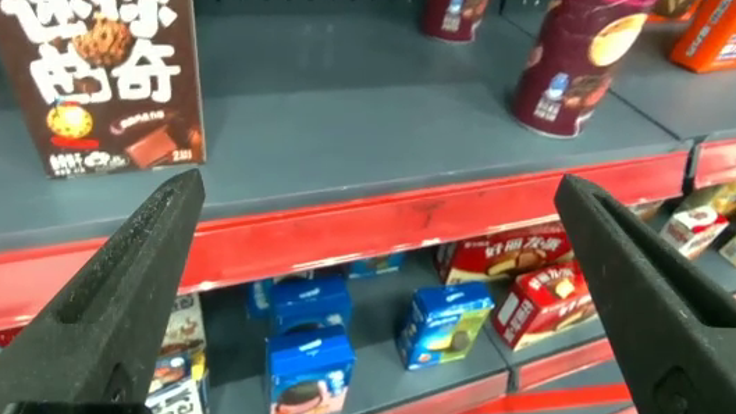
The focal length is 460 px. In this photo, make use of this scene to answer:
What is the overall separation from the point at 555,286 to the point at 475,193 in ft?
1.338

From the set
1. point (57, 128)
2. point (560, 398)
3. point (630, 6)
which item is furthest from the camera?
point (560, 398)

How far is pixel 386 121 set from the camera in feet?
1.212

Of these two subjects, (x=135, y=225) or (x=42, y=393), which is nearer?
(x=42, y=393)

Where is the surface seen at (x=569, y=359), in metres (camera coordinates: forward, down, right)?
(0.750, 0.241, 0.319)

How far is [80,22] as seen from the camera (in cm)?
21.1

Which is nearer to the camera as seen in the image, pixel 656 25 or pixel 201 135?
pixel 201 135

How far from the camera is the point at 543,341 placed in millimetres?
736

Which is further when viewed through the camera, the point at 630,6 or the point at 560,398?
the point at 560,398

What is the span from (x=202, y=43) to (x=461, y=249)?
462 mm

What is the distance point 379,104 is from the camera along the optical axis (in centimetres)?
38.7

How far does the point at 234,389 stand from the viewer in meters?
0.576

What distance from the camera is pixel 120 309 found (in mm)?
78

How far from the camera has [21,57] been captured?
21.3 cm

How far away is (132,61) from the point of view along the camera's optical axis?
0.232 m

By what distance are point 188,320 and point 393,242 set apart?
1.089 ft

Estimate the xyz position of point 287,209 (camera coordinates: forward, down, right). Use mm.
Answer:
(287, 1, -50)

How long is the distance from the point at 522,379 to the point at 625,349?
2.278 feet

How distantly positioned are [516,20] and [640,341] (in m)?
0.583

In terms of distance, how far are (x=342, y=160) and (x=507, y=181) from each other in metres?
0.122

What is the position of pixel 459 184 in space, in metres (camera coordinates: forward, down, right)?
(0.341, -0.016, 0.066)

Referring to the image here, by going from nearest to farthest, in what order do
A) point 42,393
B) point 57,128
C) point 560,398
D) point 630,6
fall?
point 42,393
point 57,128
point 630,6
point 560,398

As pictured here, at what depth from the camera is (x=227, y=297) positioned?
0.663 m
